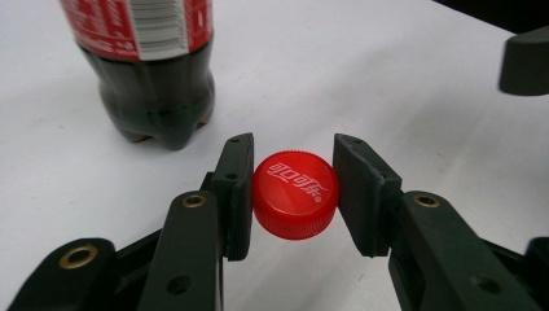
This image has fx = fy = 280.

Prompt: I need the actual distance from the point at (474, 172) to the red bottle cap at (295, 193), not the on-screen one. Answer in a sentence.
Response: A string stretched from the point at (474, 172) to the red bottle cap at (295, 193) would measure 17.0 centimeters.

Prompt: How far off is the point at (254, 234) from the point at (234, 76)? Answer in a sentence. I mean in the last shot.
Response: The 3D distance between the point at (234, 76) and the point at (254, 234) comes to 12.8 centimeters.

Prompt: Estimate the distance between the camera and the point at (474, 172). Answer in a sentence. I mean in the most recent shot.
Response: The z-distance from the camera to the point at (474, 172) is 19.4 centimeters.

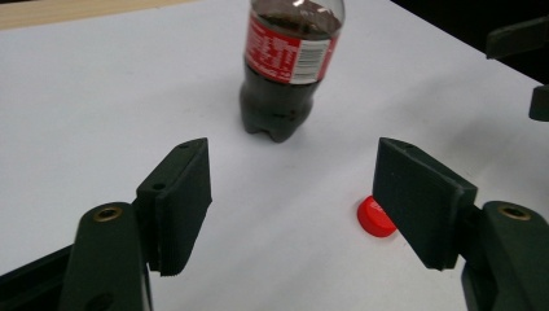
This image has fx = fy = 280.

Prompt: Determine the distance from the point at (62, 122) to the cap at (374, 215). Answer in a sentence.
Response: The point at (62, 122) and the cap at (374, 215) sit about 24.5 centimeters from each other.

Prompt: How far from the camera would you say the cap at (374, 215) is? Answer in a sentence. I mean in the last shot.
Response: The camera is separated from the cap at (374, 215) by 20.0 centimeters.

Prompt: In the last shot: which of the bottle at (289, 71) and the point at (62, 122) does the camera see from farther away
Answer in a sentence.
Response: When the bottle at (289, 71) and the point at (62, 122) are compared by camera distance, the farther is the point at (62, 122).

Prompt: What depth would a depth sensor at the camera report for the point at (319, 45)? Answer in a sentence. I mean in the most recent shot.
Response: From the look of it, the point at (319, 45) is 17.4 centimeters from the camera.

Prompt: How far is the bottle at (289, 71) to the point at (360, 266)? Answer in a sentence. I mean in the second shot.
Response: The estimated distance from the point at (360, 266) to the bottle at (289, 71) is 13.7 centimeters.

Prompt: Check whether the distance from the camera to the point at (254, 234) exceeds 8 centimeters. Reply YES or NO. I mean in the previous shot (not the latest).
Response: YES.

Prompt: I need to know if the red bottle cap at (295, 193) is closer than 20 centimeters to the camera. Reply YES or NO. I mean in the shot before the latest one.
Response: YES.

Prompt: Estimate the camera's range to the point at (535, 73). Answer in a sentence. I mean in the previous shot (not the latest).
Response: The point at (535, 73) is at a depth of 9.6 centimeters.

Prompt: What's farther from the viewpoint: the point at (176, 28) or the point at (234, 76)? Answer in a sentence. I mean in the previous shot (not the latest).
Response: Out of the point at (176, 28) and the point at (234, 76), the one further from the camera is the point at (234, 76).

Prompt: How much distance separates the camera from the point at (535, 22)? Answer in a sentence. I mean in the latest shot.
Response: From where the picture was taken, the point at (535, 22) is about 22.8 centimeters away.

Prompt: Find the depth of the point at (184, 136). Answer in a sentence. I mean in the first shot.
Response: In camera coordinates, the point at (184, 136) has a depth of 16.1 centimeters.

